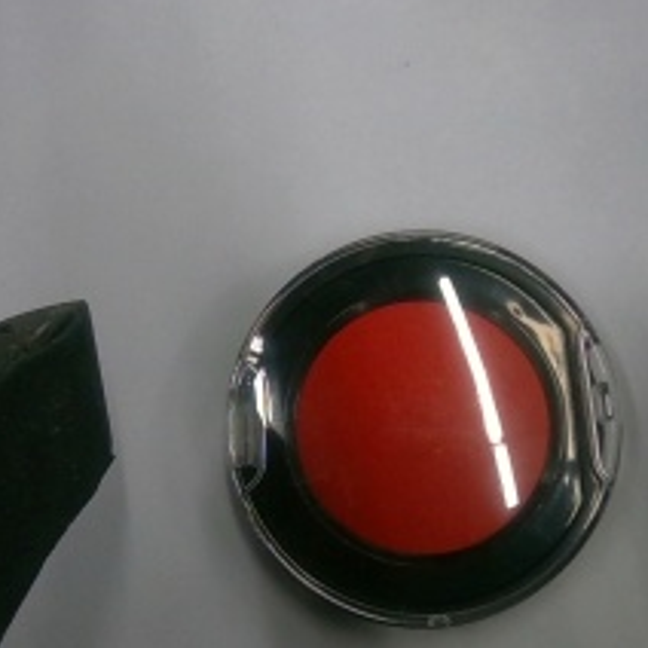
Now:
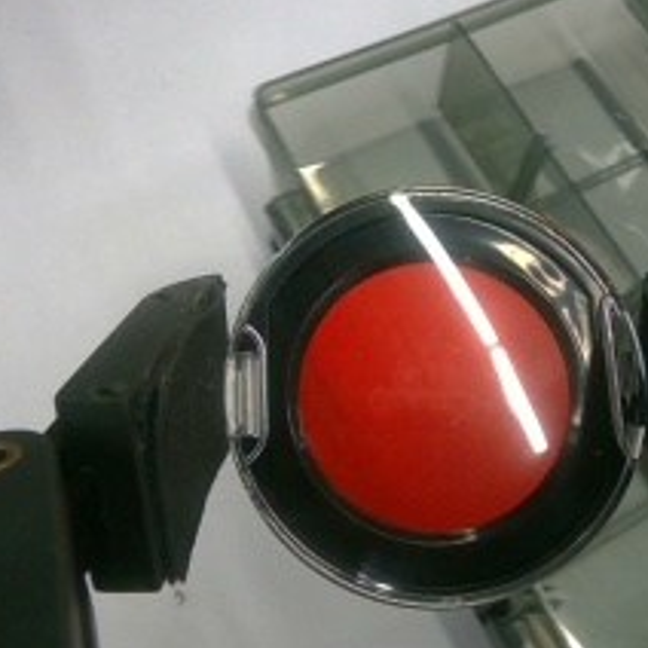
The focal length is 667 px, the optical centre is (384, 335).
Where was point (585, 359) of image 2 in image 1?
moved
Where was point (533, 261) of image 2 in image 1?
moved
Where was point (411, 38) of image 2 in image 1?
out of view
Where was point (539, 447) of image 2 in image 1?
moved
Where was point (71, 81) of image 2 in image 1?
out of view
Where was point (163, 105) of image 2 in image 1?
out of view
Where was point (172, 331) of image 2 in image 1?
on the gripper
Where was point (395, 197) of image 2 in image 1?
moved
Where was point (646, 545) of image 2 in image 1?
out of view
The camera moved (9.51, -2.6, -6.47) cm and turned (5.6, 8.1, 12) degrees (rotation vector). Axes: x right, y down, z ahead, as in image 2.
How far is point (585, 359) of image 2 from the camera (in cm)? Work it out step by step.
Match in image 1: it moved, so can't triangulate
Depth: about 8.5 cm
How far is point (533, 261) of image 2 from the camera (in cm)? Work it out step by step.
Match in image 1: it moved, so can't triangulate
Depth: about 8.9 cm
